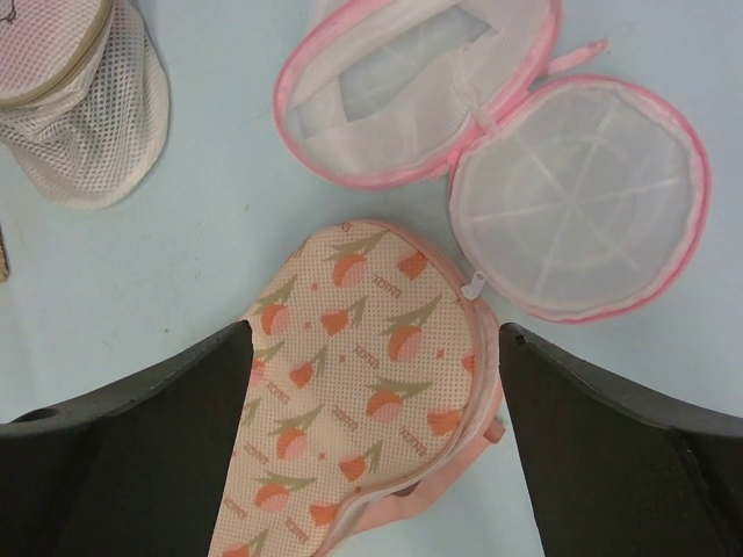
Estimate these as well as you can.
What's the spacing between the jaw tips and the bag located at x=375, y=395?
roughly 17.3 cm
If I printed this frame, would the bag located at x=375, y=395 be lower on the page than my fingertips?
yes
